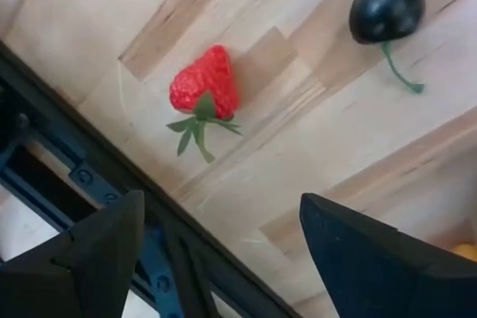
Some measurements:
Prompt: the 3d offset from hand to the strawberry located at (204, 94) in hand frame
A. 1 cm left, 3 cm up and 4 cm forward
B. 1 cm left, 3 cm down and 4 cm forward
Response: A

Prompt: Tell me if the dark round fruit located at (387, 7) is further right than the fingers.
A. No
B. Yes
Response: B

Prompt: Would the dark round fruit located at (387, 7) remain out ahead of the end effector after it moves 1.5 cm forward?
A. No
B. Yes
Response: B

